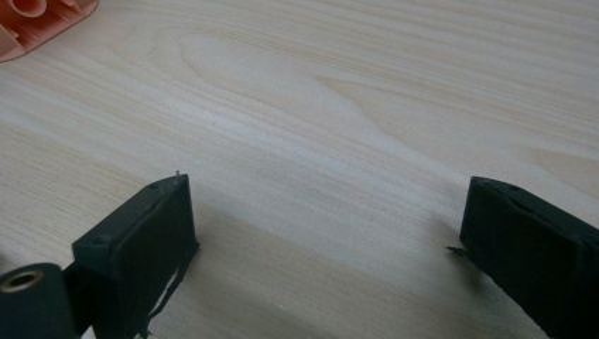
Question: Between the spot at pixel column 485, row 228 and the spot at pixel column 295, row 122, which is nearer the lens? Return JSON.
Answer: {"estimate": "spot at pixel column 485, row 228"}

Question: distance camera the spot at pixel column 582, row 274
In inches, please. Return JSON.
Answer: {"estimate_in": 2.2}

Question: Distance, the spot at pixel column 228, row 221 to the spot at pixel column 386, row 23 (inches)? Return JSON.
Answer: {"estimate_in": 4.7}

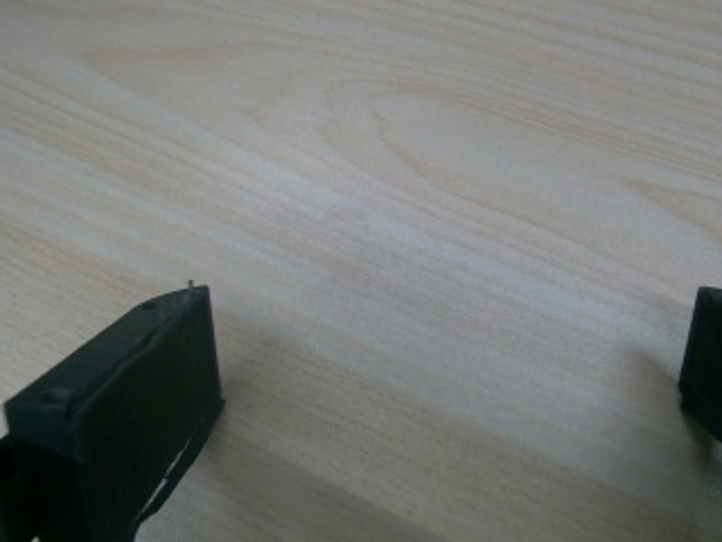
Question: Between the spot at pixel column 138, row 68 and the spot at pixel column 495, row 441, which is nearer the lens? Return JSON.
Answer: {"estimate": "spot at pixel column 495, row 441"}

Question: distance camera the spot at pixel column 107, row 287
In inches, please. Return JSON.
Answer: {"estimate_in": 4.4}

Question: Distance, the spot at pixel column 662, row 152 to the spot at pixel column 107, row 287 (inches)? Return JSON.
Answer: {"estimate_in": 5.4}

